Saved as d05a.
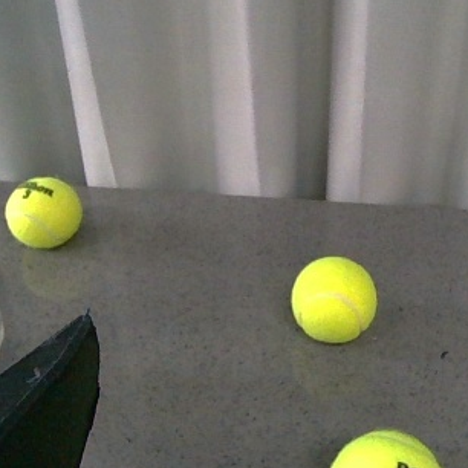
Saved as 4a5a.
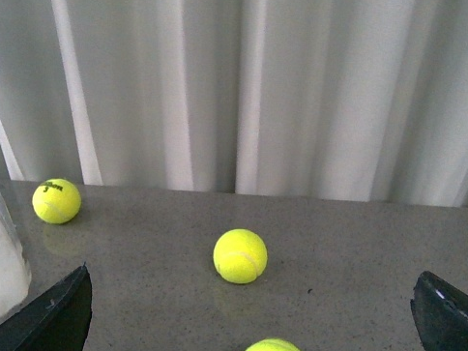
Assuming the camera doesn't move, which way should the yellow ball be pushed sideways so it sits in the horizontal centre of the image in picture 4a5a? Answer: Right
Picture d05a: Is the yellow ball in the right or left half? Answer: Left
